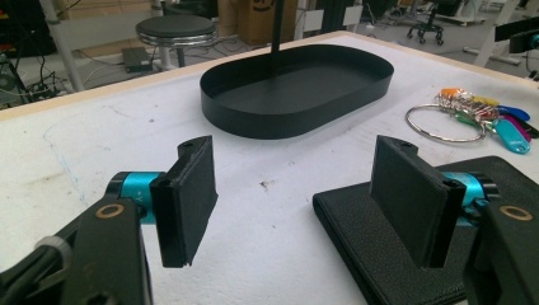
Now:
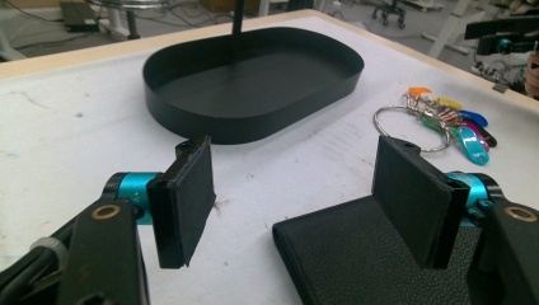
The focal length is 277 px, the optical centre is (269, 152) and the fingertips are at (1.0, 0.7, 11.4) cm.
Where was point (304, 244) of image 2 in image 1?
[340, 208]
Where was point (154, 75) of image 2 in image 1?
[208, 87]
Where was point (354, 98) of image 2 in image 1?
[386, 100]
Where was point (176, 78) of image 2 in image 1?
[225, 90]
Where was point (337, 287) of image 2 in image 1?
[371, 241]
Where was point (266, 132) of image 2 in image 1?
[304, 129]
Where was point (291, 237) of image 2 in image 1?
[329, 203]
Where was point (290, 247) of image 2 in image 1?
[328, 210]
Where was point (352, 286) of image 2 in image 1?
[385, 240]
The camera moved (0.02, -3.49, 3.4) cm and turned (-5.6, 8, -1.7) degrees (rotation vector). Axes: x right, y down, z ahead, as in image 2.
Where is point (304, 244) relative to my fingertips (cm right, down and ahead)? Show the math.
Same point in image 1: (340, 208)
Lens distortion: small
Without the rotation = (340, 208) rotated by (5.6, -8, 1.7) degrees = (298, 181)
Parallax in y = 181 - 244 = -63 px
Pixels from centre = 181 - 152 = 29 px
Depth = (focal length × move down - pixels from centre × move ahead) / parallax = (277 × (-3.49) - 29 × 3.4) / (-63) = (-966.73 - 98.6) / (-63) = -1065.33 / (-63) = 16.9 cm
Right of the camera = (x - centre x) × depth / focal length = (304 - 269) × 16.9 / 277 = 2.1 cm
Down from the camera = (y - centre y) × depth / focal length = (244 - 152) × 16.9 / 277 = 5.6 cm
Offset = (right, down, depth) - fingertips = (2.1, 5.6, 16.9) - (1.0, 0.7, 11.4) = (1.1, 4.9, 5.5) cm
Is that point where the fingertips would close? no
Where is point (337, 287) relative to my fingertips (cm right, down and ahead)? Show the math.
Same point in image 1: (371, 241)
Lens distortion: small
Without the rotation = (371, 241) rotated by (5.6, -8, 1.7) degrees = (325, 211)
Parallax in y = 211 - 287 = -76 px
Pixels from centre = 211 - 152 = 59 px
Depth = (focal length × move down - pixels from centre × move ahead) / parallax = (277 × (-3.49) - 59 × 3.4) / (-76) = (-966.73 - 200.6) / (-76) = -1167.33 / (-76) = 15.4 cm
Right of the camera = (x - centre x) × depth / focal length = (337 - 269) × 15.4 / 277 = 3.8 cm
Down from the camera = (y - centre y) × depth / focal length = (287 - 152) × 15.4 / 277 = 7.5 cm
Offset = (right, down, depth) - fingertips = (3.8, 7.5, 15.4) - (1.0, 0.7, 11.4) = (2.8, 6.8, 4.0) cm
Is that point where the fingertips would close? no
